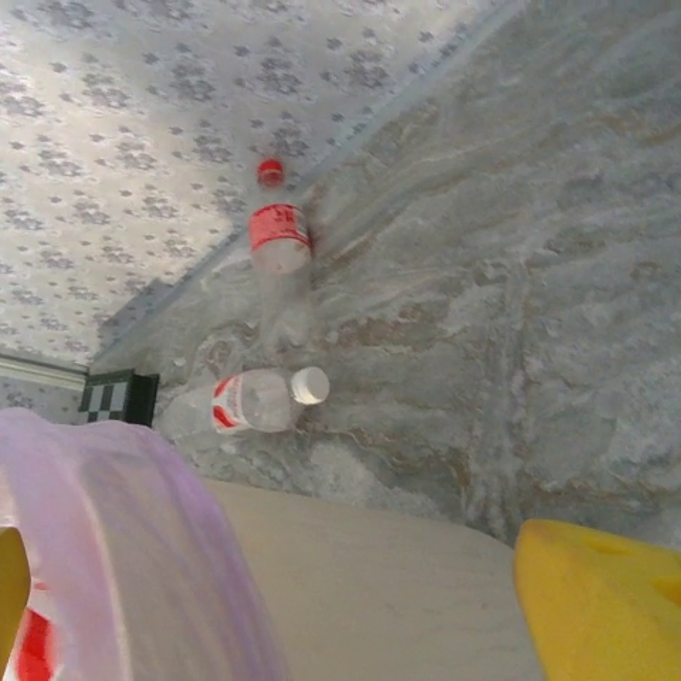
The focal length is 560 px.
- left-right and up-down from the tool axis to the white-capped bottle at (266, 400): right: 0.001m and down: 0.202m
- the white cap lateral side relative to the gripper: right
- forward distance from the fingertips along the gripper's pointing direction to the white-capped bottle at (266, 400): 0.380m
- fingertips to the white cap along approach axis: 0.358m
